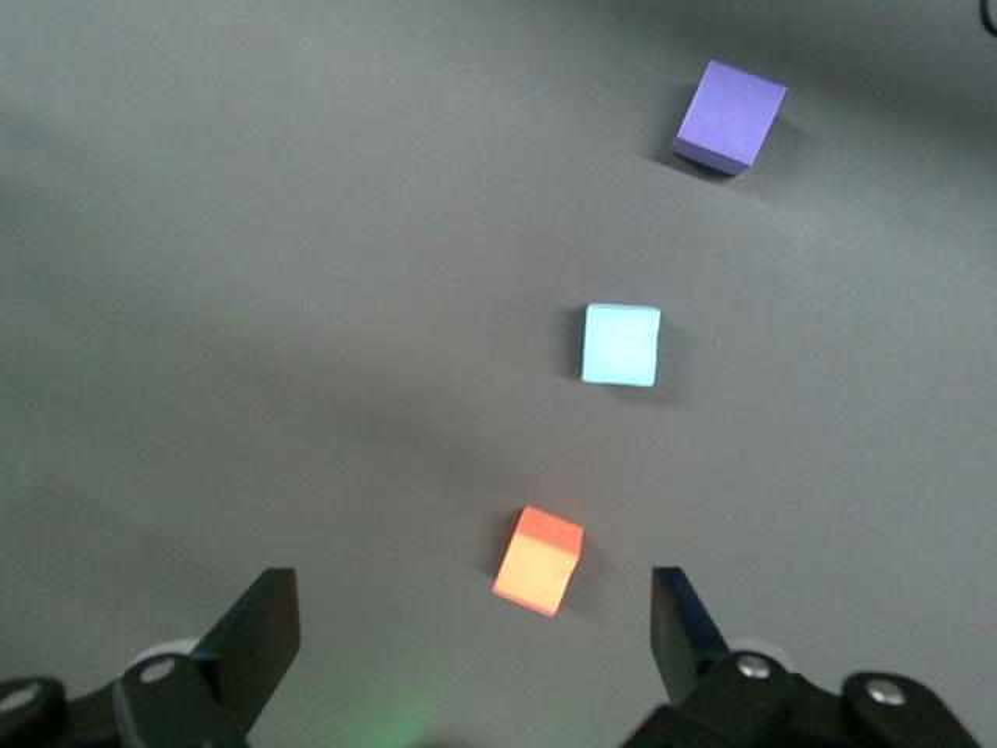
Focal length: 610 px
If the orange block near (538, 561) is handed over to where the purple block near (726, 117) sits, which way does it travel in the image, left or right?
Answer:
right
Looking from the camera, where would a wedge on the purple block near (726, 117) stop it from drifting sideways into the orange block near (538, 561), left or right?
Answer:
left
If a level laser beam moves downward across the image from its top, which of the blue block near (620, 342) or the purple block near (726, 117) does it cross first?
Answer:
the purple block
